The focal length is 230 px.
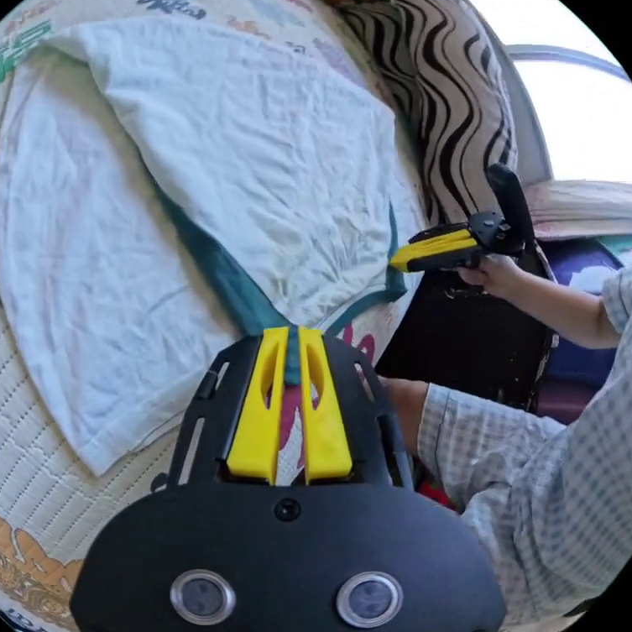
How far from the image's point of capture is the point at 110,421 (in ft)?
0.311

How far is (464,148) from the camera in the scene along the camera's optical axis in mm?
415

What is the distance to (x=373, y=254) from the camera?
0.294m

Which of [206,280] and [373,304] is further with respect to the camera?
[373,304]

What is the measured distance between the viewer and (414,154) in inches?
21.45

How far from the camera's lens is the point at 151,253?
0.117m

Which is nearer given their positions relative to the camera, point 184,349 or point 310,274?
point 184,349

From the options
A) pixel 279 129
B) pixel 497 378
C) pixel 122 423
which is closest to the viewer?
pixel 122 423

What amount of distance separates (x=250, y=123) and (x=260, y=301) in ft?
0.523

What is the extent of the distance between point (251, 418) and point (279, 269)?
13.4 centimetres

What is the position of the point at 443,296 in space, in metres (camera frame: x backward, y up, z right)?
(-0.634, 0.058, 0.372)

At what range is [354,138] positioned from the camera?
0.289 meters

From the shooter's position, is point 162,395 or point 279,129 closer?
point 162,395

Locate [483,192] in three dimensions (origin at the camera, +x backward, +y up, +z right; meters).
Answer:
(-0.454, 0.302, 0.415)

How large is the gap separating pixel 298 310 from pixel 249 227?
79 millimetres

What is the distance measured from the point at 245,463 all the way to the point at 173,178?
16.4 centimetres

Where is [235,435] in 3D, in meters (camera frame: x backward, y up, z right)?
(-0.066, -0.038, -0.025)

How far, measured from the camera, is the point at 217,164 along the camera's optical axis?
0.144 meters

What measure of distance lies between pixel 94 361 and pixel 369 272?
0.280 meters

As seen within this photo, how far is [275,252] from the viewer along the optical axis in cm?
18.4

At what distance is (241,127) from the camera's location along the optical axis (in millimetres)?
155

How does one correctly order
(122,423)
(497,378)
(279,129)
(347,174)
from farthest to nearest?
(497,378), (347,174), (279,129), (122,423)

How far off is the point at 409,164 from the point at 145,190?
582 millimetres
